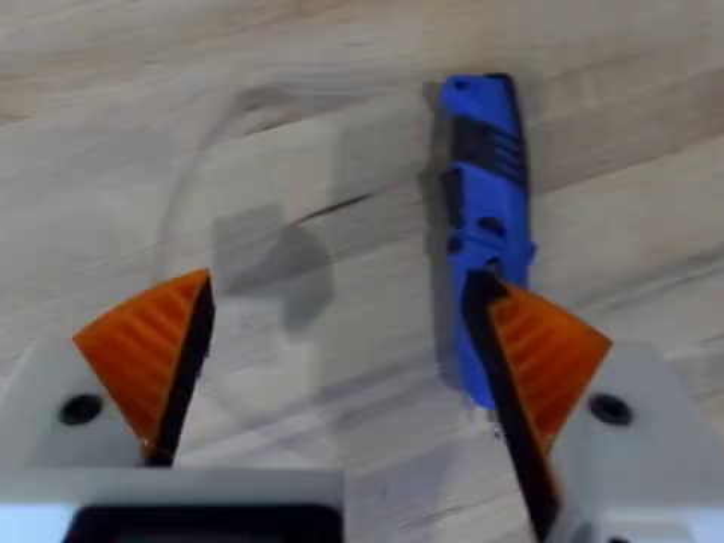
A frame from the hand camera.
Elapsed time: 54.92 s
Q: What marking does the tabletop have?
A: It has streaky wood grain with some darker lines.
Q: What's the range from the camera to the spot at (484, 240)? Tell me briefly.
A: Estimated at 326 millimeters.
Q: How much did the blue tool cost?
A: Can't tell from the photo.
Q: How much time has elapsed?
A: The elapsed time is 54.92 s.
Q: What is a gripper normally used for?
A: It is used for grasping and holding objects.
